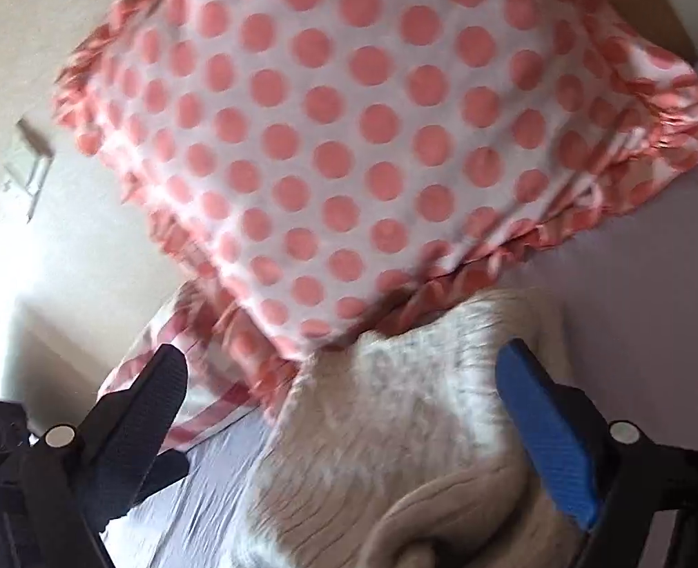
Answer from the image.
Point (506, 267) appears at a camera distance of 13 in.
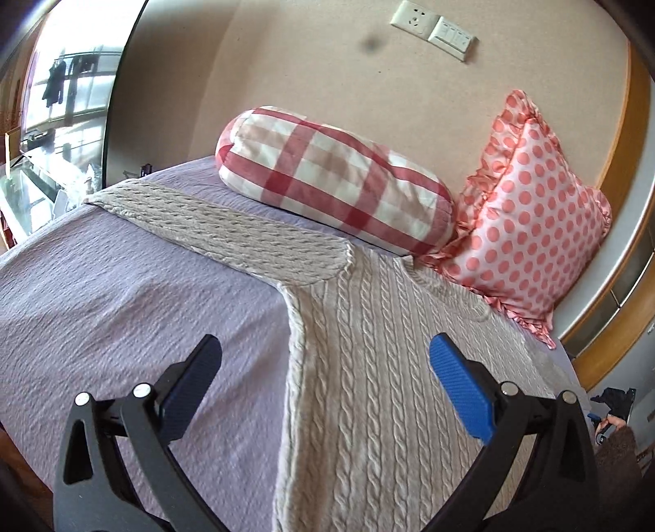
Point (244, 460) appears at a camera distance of 5 in.
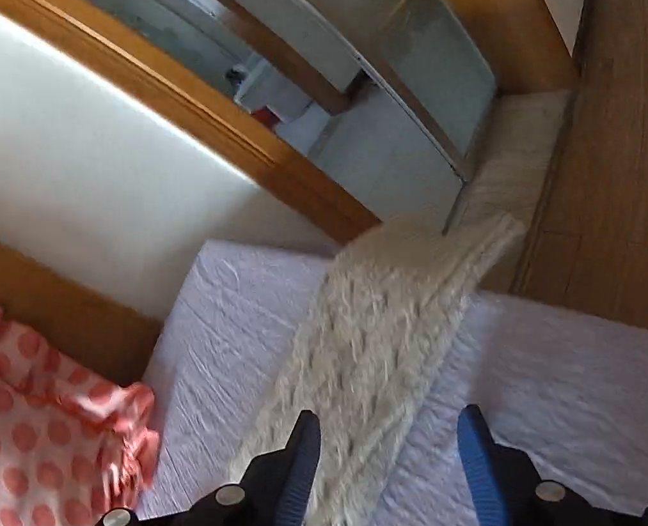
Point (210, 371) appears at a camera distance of 9 in.
